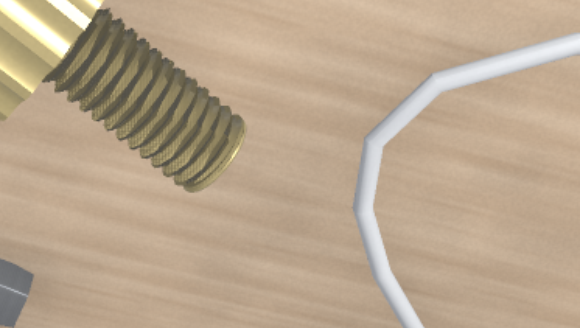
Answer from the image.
In this image, the depth of the bolt @ 45,16 is roughly 15.1 cm.
In this image, the depth of pixel 229,66 is roughly 20.7 cm.
In this image, the depth of pixel 283,126 is roughly 21.6 cm.
In this image, the depth of pixel 132,134 is roughly 17.7 cm.
In this image, the depth of pixel 246,227 is roughly 23.0 cm.
In this image, the depth of pixel 153,14 is roughly 19.9 cm.
Straight-line distance, the bolt @ 45,16 to pixel 229,66: 6.3 cm.
Measured from the camera, pixel 517,76 is 21.4 cm away.
